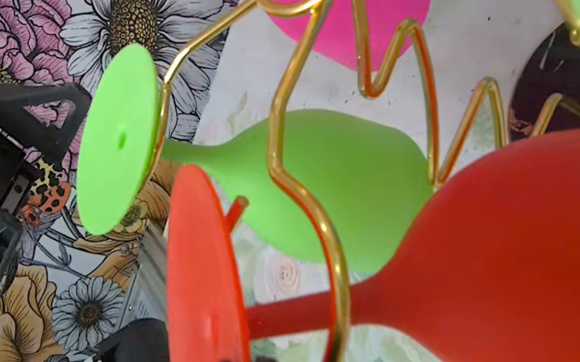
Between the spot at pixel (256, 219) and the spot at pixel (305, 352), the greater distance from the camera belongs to the spot at pixel (305, 352).
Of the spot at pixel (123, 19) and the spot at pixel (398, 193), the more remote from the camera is the spot at pixel (123, 19).
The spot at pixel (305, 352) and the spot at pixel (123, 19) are 49.5 cm apart.
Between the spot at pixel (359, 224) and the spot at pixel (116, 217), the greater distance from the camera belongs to the spot at pixel (359, 224).
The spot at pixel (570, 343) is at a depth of 12.3 cm.
